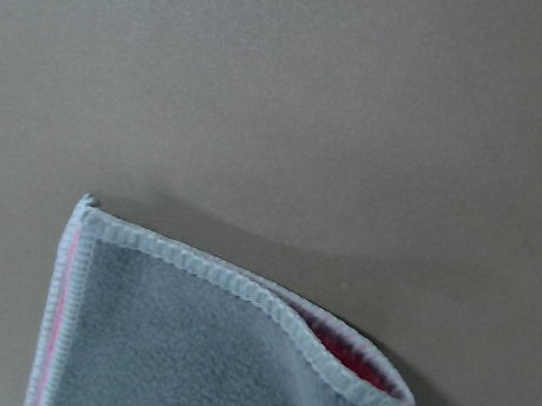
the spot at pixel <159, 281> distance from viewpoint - 17.2 centimeters
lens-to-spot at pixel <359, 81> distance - 15.2 centimeters
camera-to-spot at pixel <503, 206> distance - 14.4 centimeters
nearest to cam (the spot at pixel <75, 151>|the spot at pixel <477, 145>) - The spot at pixel <477, 145>
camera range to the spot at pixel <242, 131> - 16.6 centimeters
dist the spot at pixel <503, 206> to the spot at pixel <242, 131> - 7.8 centimeters
